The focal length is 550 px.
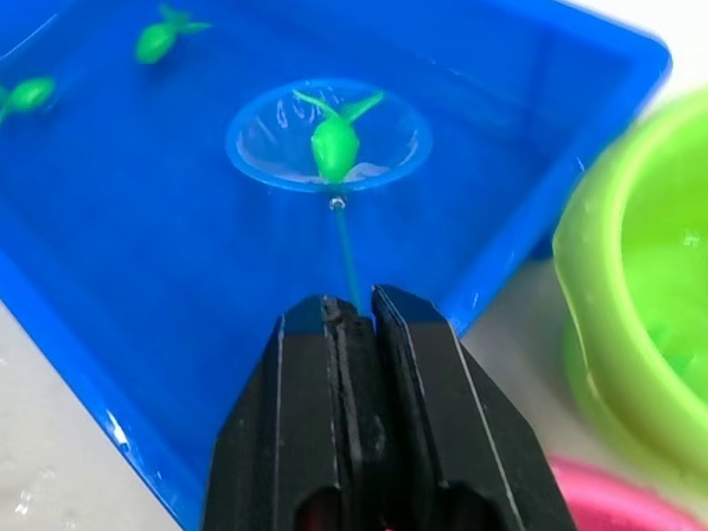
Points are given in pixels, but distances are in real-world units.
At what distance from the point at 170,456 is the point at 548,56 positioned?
0.610 ft

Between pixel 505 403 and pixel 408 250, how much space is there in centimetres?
14.8

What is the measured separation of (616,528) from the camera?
0.457 feet

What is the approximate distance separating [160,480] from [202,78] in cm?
20.3

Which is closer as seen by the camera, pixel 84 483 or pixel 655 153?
pixel 655 153

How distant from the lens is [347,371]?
71mm

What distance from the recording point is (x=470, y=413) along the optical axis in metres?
0.063

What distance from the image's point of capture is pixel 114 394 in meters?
0.151

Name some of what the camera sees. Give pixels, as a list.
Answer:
- net [327, 141]

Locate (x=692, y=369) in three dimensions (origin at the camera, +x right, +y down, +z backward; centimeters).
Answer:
(11.7, 3.6, -19.4)

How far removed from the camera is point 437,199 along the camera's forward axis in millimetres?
219

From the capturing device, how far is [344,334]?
7.7cm

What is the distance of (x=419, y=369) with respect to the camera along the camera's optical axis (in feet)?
0.218

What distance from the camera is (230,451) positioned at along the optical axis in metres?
0.060

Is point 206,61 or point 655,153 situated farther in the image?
point 206,61

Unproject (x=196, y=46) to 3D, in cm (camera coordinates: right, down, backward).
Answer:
(-8.3, -11.6, -28.2)

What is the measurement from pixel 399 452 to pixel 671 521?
110 millimetres

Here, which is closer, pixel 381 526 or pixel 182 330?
pixel 381 526
